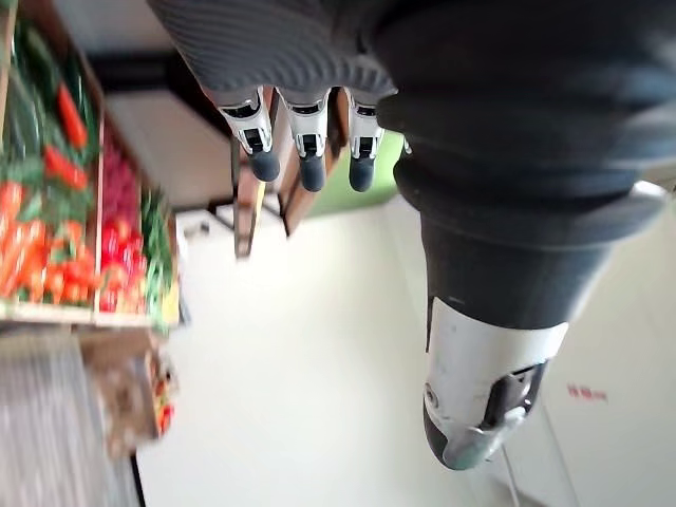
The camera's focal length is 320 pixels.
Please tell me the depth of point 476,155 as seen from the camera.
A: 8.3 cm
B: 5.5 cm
B: 5.5 cm
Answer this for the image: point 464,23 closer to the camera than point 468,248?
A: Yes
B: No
A: Yes
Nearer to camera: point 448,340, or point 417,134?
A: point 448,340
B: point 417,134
B: point 417,134
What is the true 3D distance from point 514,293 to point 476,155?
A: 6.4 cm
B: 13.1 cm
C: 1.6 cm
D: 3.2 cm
D: 3.2 cm
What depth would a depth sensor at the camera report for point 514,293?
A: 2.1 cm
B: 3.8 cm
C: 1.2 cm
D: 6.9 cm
D: 6.9 cm
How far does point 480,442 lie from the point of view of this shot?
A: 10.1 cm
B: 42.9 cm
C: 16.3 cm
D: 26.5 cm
A: 10.1 cm
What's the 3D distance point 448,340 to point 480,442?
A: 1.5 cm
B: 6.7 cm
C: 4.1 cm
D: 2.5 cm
C: 4.1 cm
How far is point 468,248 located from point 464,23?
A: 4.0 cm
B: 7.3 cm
A: 4.0 cm
